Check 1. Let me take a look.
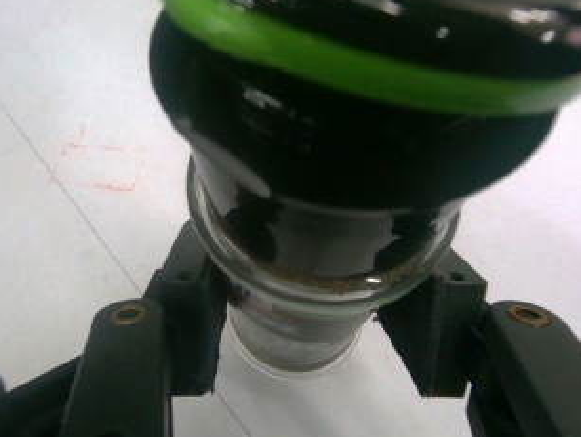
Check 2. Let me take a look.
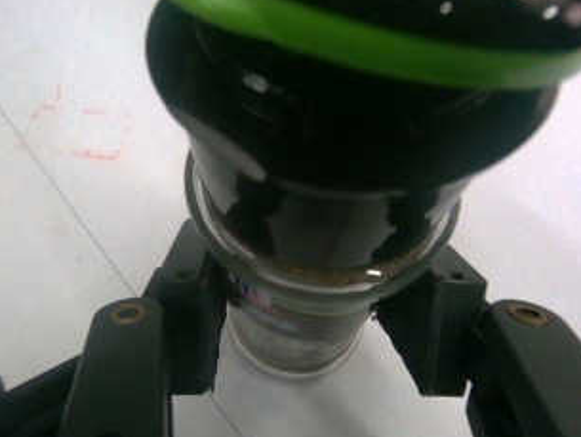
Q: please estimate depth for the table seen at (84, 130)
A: 16.5 cm
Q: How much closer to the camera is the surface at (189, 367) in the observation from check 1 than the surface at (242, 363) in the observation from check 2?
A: 5.4 cm
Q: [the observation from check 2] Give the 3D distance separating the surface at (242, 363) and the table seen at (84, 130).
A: 11.4 cm
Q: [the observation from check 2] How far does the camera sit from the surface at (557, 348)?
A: 6.0 cm
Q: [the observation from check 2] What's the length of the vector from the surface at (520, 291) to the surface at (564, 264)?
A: 2.0 cm
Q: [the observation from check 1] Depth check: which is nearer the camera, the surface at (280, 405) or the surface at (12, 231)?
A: The surface at (280, 405)
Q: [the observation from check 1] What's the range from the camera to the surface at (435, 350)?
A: 7.1 cm
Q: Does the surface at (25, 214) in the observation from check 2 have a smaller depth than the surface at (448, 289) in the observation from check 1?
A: No
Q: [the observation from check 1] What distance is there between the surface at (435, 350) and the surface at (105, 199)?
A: 15.8 cm
